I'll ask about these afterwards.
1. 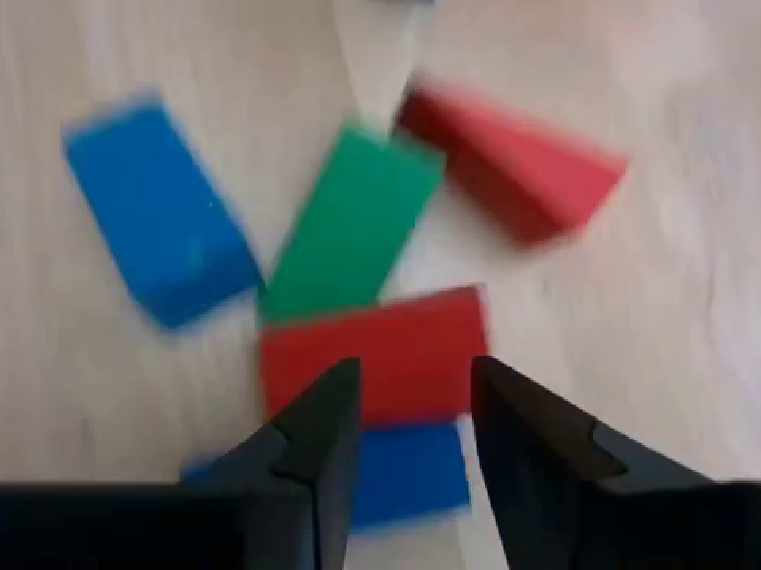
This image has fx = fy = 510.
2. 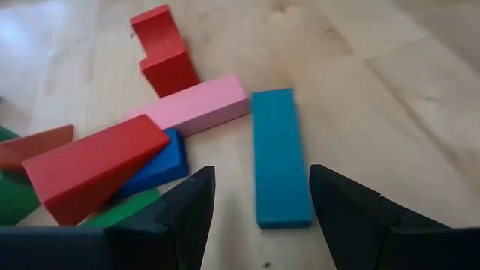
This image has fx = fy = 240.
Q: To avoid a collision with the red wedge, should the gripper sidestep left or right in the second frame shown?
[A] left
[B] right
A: B
